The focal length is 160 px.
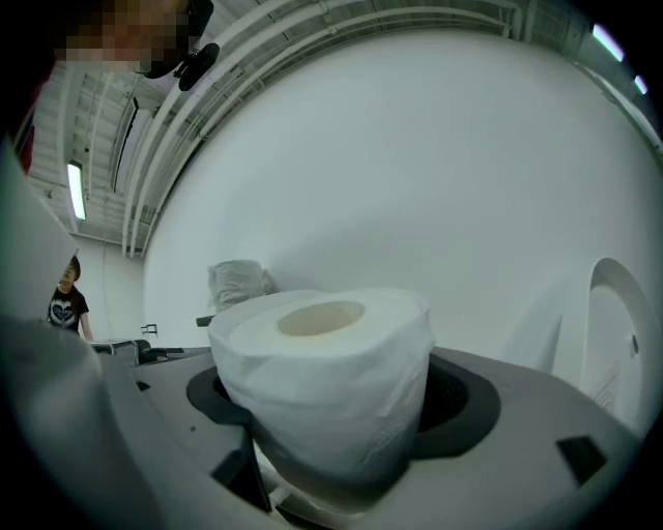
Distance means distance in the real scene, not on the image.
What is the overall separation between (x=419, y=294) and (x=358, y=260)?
0.12 meters

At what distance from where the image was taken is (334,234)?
1.021 ft

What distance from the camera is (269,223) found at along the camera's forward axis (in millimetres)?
396

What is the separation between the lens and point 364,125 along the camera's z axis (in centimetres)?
33.7

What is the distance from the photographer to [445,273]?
22.6 centimetres

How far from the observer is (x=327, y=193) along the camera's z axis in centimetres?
33.7

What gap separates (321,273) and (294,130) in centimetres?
53.1

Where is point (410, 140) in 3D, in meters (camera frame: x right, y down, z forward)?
(0.174, -0.291, 0.282)

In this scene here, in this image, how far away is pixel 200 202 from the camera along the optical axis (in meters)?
0.70

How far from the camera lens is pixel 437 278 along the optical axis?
23.0cm

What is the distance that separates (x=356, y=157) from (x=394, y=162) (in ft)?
0.29

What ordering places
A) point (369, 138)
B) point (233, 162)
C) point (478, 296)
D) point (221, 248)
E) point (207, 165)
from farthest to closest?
point (207, 165)
point (233, 162)
point (221, 248)
point (369, 138)
point (478, 296)

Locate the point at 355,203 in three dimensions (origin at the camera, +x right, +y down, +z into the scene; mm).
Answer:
(42, -129, 305)

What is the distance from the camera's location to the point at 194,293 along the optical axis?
1.847ft

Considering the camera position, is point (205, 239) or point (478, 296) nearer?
point (478, 296)

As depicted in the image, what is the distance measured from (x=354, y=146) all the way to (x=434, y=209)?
25.4 cm

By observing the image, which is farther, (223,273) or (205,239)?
(205,239)
